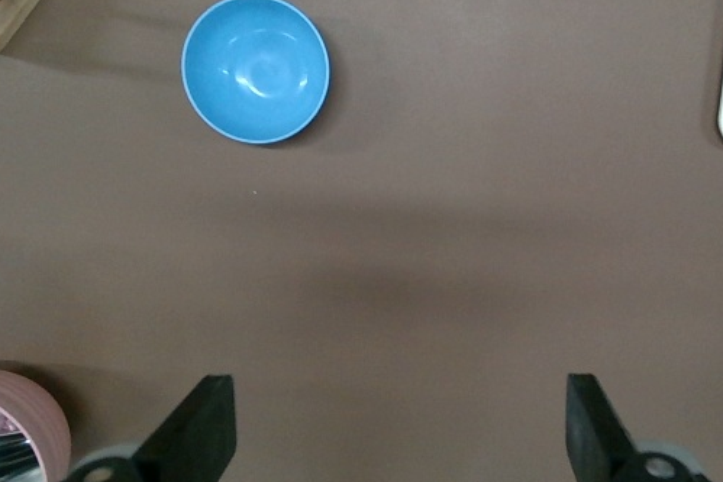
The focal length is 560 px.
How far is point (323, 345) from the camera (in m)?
0.602
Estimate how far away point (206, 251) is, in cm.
58.5
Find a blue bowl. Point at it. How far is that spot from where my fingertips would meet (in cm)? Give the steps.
Where the fingertips would meet: pixel (402, 386), depth ≈ 16.4 cm
Blue bowl: pixel (254, 55), depth ≈ 54.5 cm
Forward = object depth − fingertip depth = 54.5 − 16.4 = 38.1 cm
Right of the fingertips ≈ -16.8 cm
Down from the fingertips ≈ -17.8 cm
Straight-line distance = √(forward² + right² + down²) = √(38.1² + (-16.8)² + (-17.8)²) = 45.3 cm
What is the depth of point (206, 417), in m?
0.132
